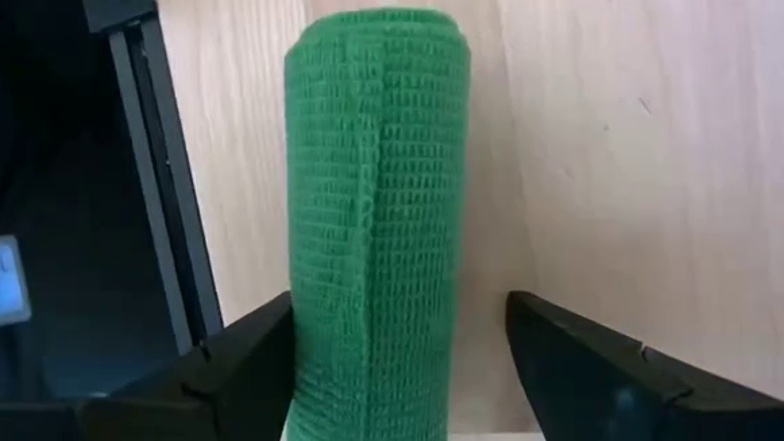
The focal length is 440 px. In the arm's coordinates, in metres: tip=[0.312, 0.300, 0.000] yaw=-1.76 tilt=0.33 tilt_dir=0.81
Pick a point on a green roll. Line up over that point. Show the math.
Green roll: at (373, 220)
Going straight down, the gripper lands at: (403, 307)
Error right in the picture ~ 0.000 m
Error up in the picture ~ 0.026 m
Picture right, in the arm's axes = (cos(yaw), sin(yaw)) = (cos(-1.76), sin(-1.76)) = (-0.188, -0.982)
Picture up, in the arm's axes = (-sin(yaw), cos(yaw)) = (0.982, -0.188)
Move = error right * picture right + error up * picture up = 0.000 * (-0.188, -0.982) + 0.026 * (0.982, -0.188) = (0.026, -0.005) m
New position = tip + move = (0.312, 0.300) + (0.026, -0.005) = (0.338, 0.295) m
Distance to move = sqrt(0.026**2 + (-0.005)**2) = 0.026 m
Lined up already (within 0.02 m)? 0.026 >= 0.02, so no
